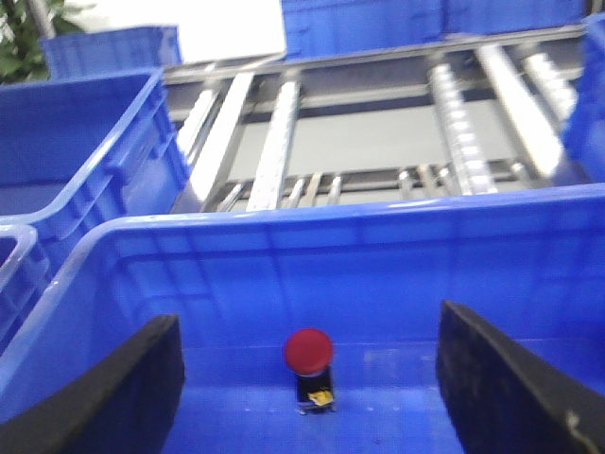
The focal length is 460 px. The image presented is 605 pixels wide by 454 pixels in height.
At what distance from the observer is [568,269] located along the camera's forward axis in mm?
344

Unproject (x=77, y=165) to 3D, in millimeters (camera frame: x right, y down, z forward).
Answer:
(-340, -78, 695)

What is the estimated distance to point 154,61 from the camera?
1490mm

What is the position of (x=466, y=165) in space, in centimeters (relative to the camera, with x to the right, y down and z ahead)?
(20.7, -6.6, 60.2)

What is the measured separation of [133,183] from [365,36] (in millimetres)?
782

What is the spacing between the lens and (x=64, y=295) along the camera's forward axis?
31.0cm

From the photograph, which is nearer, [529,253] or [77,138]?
[529,253]

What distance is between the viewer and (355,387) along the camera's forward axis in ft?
1.279

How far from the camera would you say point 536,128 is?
617mm

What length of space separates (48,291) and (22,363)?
0.052 metres

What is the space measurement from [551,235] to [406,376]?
16.2 cm

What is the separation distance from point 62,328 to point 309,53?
3.145ft

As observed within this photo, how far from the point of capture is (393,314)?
0.391 m

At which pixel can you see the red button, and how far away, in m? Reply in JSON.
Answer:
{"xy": [308, 351], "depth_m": 0.342}

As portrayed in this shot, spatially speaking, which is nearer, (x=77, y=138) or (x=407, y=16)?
(x=77, y=138)

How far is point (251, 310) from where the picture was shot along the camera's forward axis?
1.312 ft

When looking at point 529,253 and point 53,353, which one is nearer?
point 53,353

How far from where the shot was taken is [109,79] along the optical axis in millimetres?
597
